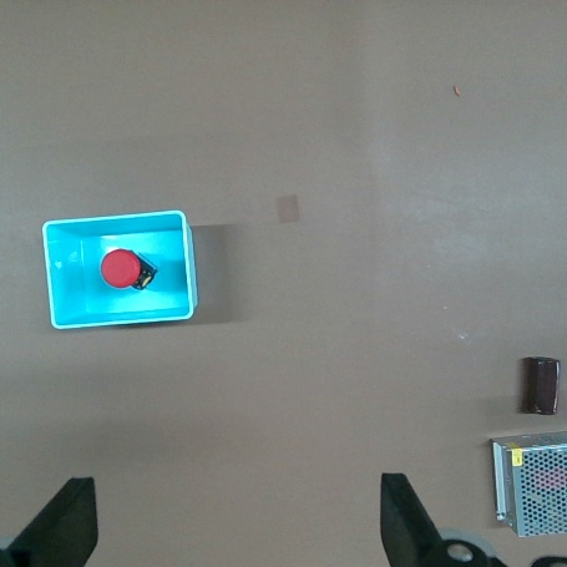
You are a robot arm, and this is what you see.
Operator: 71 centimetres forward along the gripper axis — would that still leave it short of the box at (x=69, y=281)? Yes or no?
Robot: No.
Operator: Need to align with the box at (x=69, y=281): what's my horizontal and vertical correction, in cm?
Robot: To line the gripper up with the box at (x=69, y=281), it should move 20.7 centimetres to the left and 5.6 centimetres up.
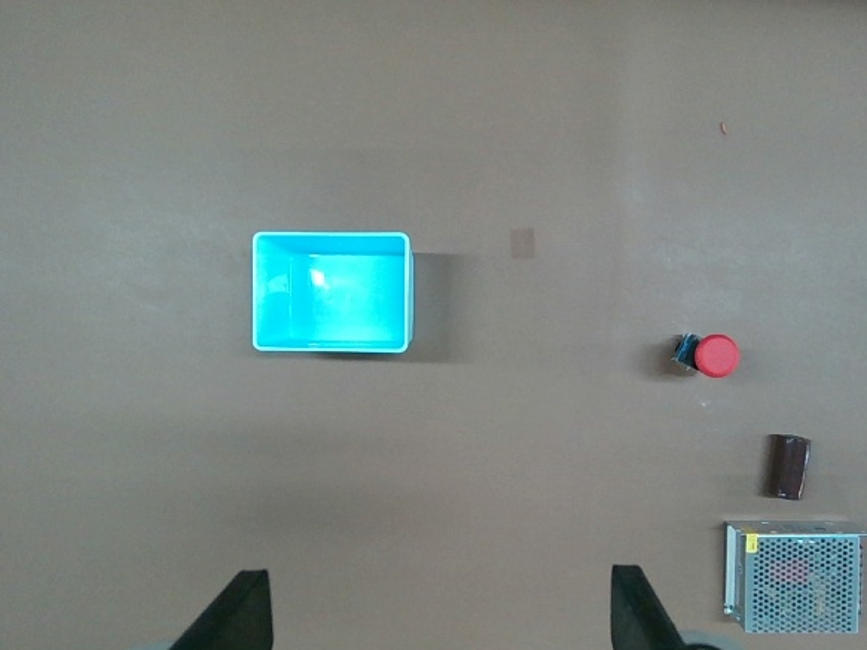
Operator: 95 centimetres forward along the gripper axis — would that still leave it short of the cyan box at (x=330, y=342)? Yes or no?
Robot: No.
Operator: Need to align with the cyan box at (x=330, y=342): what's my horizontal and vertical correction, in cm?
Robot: To line the gripper up with the cyan box at (x=330, y=342), it should move 13.8 centimetres to the left and 4.7 centimetres up.
